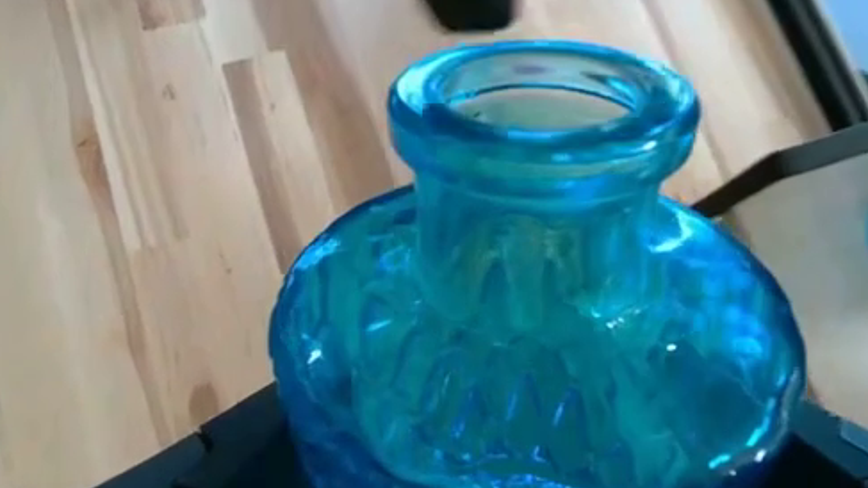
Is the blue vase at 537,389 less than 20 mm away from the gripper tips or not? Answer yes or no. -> No
